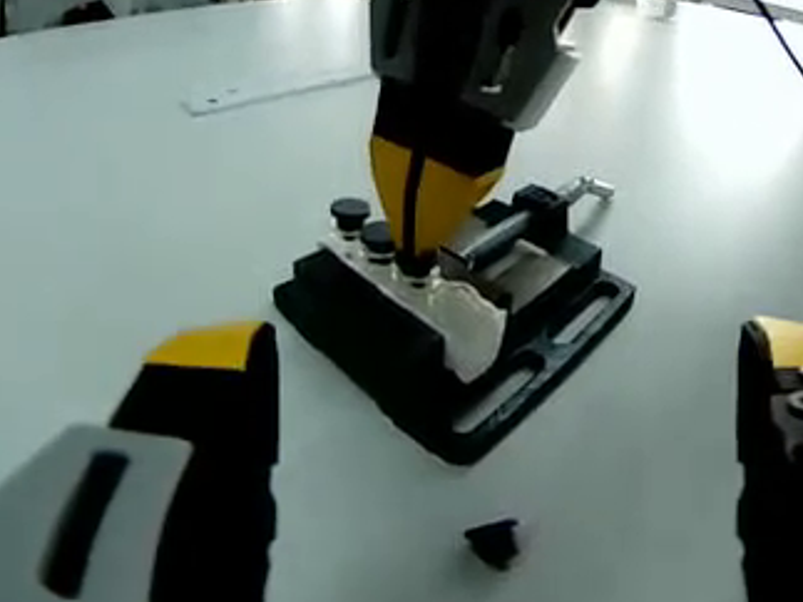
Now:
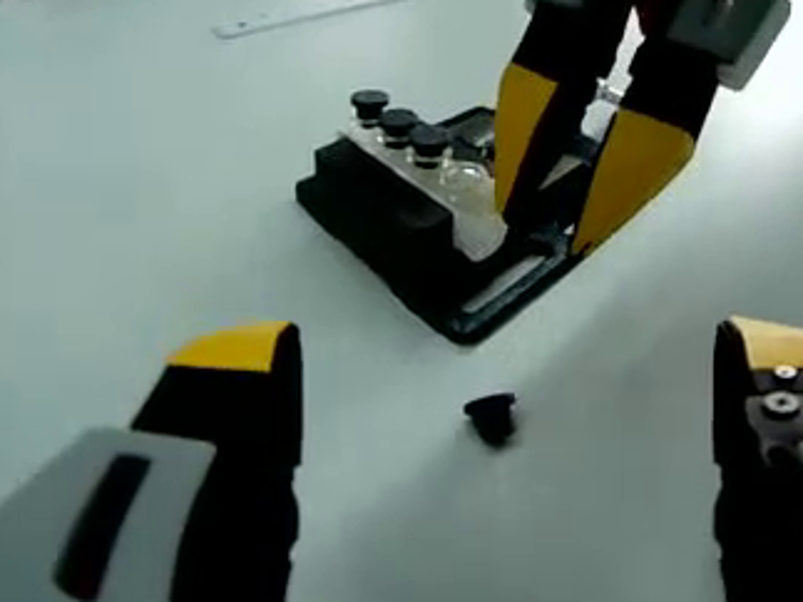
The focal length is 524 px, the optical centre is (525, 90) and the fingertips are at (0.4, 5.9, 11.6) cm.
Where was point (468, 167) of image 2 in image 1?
[458, 288]
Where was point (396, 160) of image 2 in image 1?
[380, 277]
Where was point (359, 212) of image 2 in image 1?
[343, 328]
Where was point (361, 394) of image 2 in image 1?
[356, 512]
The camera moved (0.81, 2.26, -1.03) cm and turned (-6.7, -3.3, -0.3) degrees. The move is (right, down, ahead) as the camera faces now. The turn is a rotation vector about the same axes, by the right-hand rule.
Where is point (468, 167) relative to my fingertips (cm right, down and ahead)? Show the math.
In image 1: (458, 288)
Lens distortion: too large to triangulate
Estimated depth: about 22.3 cm
Right of the camera = (x - centre x) * depth / focal length = (468 - 525) * 22.3 / 524 = -2.4 cm
Down from the camera = (y - centre y) * depth / focal length = (167 - 90) * 22.3 / 524 = 3.3 cm
Offset = (right, down, depth) - fingertips = (-2.4, 3.3, 22.3) - (0.4, 5.9, 11.6) = (-2.8, -2.6, 10.7) cm
If I closed now, would that point be between the fingertips? no
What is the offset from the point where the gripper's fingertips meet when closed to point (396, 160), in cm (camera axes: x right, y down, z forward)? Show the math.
In image 1: (380, 277)
Lens distortion: too large to triangulate
Estimated depth: about 23.0 cm
Right of the camera: about -5.8 cm
Down from the camera: about 3.2 cm
Offset = (right, down, depth) - fingertips = (-5.8, 3.2, 23.0) - (0.4, 5.9, 11.6) = (-6.2, -2.7, 11.4) cm
If I closed now, would that point be between the fingertips? no
